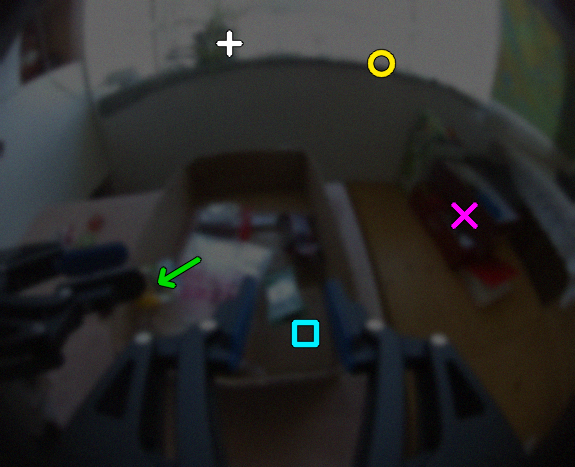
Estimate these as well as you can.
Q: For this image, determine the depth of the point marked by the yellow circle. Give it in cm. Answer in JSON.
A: {"answer_cm": 103.8}
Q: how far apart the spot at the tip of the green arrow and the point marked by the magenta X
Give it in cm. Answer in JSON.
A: {"answer_cm": 70.0}
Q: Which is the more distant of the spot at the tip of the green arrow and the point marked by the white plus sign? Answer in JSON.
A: {"answer": "point marked by the white plus sign"}
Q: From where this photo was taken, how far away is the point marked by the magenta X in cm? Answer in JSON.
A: {"answer_cm": 49.2}
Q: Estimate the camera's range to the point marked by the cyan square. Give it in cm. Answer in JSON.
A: {"answer_cm": 17.0}
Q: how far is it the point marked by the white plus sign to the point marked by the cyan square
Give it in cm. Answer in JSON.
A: {"answer_cm": 67.1}
